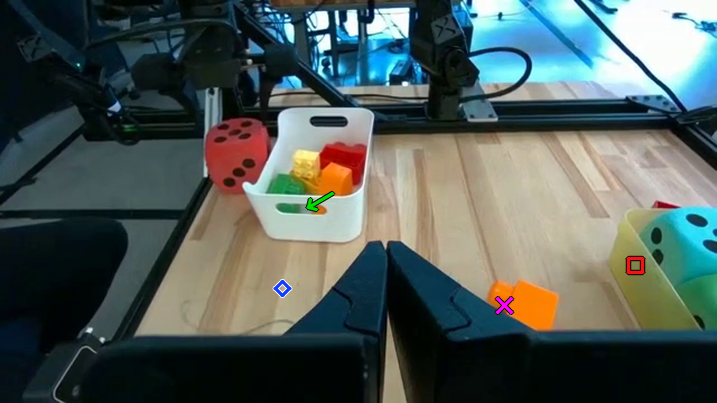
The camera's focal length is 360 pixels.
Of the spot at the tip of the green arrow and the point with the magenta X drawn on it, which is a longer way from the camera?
The spot at the tip of the green arrow
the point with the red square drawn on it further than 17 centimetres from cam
Yes
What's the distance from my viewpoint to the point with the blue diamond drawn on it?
About 39.8 centimetres
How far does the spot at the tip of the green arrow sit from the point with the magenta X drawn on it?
About 22.9 centimetres
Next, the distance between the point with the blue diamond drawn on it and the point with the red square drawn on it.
About 35.6 centimetres
